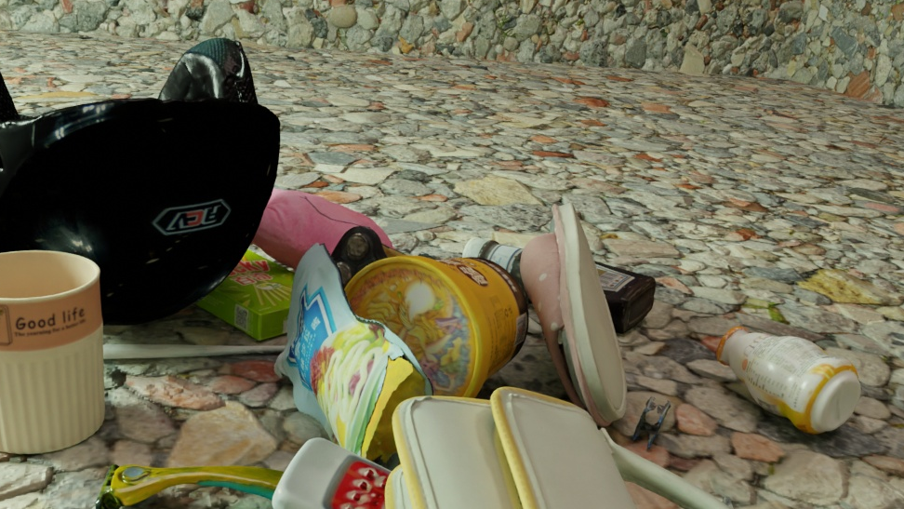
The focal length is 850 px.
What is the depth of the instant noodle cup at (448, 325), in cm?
62.9
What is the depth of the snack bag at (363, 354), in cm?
55.9
